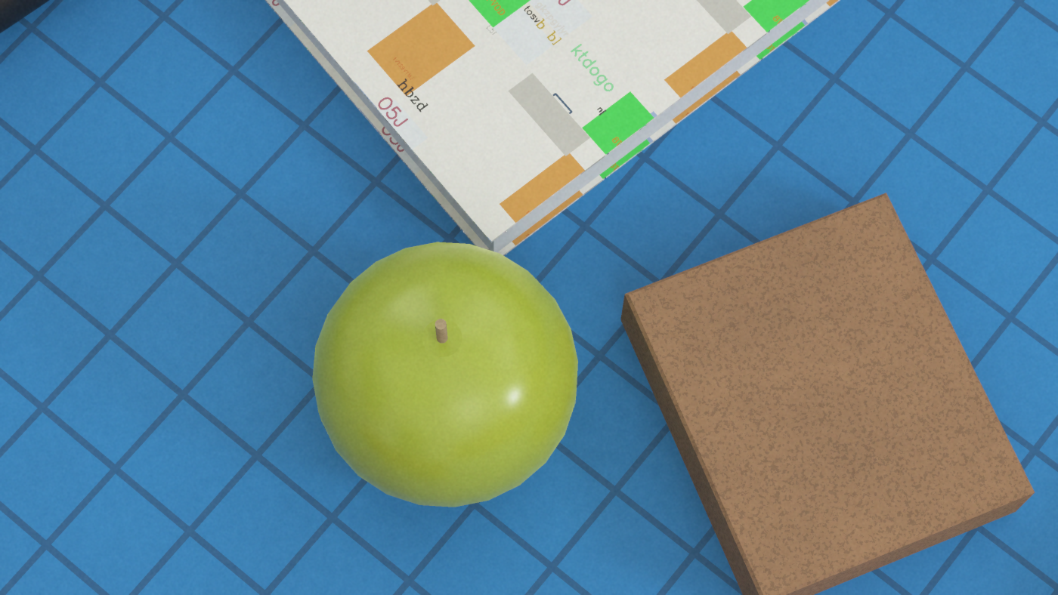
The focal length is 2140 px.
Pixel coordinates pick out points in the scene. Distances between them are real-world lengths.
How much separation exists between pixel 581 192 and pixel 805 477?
98 mm

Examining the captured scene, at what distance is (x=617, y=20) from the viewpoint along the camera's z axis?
0.55 meters

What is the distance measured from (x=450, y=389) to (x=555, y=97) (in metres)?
0.10

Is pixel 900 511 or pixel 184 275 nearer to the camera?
pixel 900 511

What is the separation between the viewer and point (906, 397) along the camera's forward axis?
1.681ft

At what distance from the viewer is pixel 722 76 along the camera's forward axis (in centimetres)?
55.8

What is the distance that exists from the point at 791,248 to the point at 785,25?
0.07 metres

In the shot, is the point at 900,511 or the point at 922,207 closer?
the point at 900,511

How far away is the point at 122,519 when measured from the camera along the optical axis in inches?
20.63

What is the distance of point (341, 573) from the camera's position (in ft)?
1.71

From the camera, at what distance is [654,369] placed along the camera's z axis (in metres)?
0.52

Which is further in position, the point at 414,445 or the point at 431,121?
the point at 431,121

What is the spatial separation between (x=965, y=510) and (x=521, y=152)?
0.14 m

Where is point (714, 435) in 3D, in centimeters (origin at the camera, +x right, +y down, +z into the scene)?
(4.4, 3.3, 50.9)

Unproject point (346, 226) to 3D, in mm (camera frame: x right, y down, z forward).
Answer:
(-47, -18, 549)

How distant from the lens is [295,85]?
22.10 inches

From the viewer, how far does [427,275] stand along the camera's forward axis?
48.7cm

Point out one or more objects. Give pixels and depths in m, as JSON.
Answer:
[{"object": "box", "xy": [823, 402], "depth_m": 0.512}]
